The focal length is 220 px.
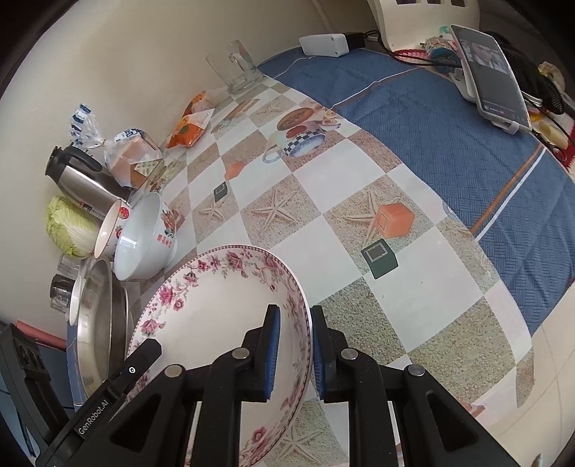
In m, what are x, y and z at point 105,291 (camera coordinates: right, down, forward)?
(-0.315, 0.065, 0.271)

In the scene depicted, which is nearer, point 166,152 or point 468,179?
point 468,179

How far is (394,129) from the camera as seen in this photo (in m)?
0.179

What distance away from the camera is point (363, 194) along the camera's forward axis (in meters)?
0.170

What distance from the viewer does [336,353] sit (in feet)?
0.263

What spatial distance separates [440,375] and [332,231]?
0.438ft

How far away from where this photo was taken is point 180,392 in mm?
57

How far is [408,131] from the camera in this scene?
17.2 centimetres

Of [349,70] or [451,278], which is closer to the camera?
[451,278]

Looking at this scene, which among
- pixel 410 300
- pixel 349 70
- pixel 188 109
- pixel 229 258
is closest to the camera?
pixel 410 300

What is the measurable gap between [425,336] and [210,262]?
17.8 cm

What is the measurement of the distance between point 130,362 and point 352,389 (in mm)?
164

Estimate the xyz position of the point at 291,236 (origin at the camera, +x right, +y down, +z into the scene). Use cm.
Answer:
(0.0, -1.4, 18.5)

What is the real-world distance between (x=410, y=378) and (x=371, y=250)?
10.4cm

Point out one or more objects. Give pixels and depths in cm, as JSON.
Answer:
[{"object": "blue cloth", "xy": [449, 137], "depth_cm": 15.0}]

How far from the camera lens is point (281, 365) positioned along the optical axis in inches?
4.88

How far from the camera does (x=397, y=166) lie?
0.539 ft

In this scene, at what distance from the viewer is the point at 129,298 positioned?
275 millimetres
